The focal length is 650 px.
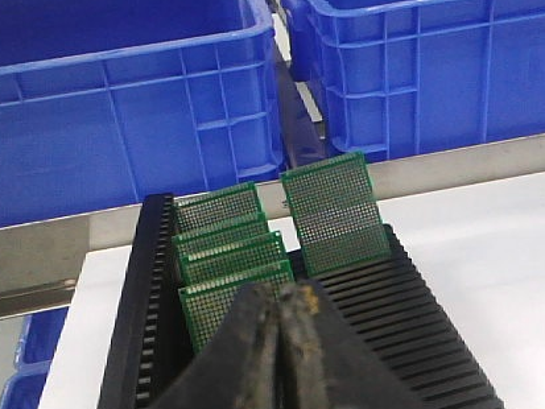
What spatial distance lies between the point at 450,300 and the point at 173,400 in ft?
1.302

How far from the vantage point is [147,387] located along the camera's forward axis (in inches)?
11.43

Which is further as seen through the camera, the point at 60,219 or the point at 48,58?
the point at 48,58

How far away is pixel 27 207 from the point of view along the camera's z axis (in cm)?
58.3

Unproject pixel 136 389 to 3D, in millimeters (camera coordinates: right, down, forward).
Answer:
(-59, 80, 284)

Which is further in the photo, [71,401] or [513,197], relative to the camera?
[513,197]

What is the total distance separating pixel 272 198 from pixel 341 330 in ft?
1.631

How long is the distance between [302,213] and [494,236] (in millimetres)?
173

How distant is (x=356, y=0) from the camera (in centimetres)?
81.6

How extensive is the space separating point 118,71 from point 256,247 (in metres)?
0.233

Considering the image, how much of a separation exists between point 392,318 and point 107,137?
299 mm

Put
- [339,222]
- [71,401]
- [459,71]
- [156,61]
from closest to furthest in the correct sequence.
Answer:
[71,401], [339,222], [156,61], [459,71]

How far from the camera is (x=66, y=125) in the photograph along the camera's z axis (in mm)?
543

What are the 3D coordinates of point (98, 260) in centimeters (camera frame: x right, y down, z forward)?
(-15.3, 4.9, 57.3)

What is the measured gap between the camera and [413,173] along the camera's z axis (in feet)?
1.978

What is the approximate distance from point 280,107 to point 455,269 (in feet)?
1.029

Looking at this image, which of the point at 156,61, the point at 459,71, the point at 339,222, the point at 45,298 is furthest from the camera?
the point at 45,298

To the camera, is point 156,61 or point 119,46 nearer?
point 156,61

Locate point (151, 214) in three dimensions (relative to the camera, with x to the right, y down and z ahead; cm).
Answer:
(-8.0, 0.6, 42.7)

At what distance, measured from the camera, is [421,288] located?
40.7 cm

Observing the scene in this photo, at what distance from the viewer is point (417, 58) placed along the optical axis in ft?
1.810

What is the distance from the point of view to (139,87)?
53.3cm

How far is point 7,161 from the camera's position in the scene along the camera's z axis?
555mm
